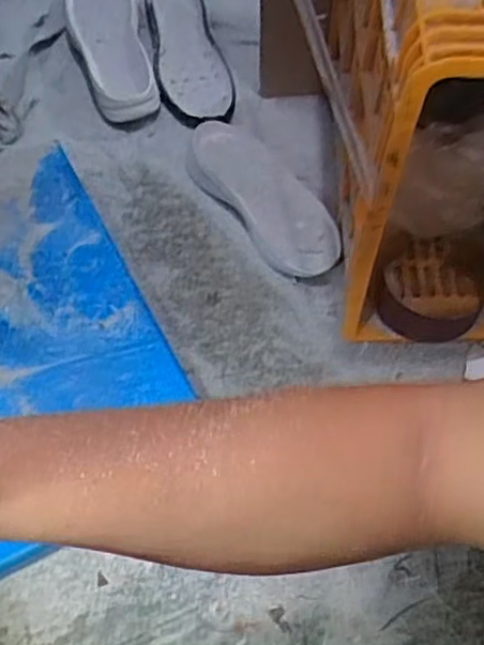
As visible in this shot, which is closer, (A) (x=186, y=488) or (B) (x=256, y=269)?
(A) (x=186, y=488)

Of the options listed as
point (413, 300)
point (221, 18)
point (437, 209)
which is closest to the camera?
point (437, 209)

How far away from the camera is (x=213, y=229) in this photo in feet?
3.334

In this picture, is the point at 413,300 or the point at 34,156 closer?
the point at 413,300

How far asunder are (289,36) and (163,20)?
0.850 feet

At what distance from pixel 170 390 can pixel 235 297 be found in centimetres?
17.1

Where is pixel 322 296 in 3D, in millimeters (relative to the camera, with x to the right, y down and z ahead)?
(107, -34, 967)

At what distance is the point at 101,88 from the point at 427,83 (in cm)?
70.1

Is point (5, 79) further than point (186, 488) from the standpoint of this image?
Yes

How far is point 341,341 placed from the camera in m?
0.942

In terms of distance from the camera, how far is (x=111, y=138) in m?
1.100

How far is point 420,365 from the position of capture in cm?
91.4

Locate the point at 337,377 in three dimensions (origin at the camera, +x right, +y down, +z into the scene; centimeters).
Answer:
(12.1, 6.9, 91.8)

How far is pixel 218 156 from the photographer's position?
1031 mm

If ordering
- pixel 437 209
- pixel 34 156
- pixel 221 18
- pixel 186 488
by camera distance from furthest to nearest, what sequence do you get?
1. pixel 221 18
2. pixel 34 156
3. pixel 437 209
4. pixel 186 488

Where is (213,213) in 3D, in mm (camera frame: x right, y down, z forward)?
(-38, -149, 1018)

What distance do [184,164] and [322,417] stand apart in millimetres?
757

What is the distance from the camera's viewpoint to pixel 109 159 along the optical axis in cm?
108.1

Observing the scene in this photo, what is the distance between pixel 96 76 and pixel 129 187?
0.187m

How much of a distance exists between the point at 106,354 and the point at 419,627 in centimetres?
47.4

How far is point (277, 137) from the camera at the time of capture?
1.087m

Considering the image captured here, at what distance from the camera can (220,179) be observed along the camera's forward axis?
1016mm

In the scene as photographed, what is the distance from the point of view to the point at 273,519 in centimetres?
32.6
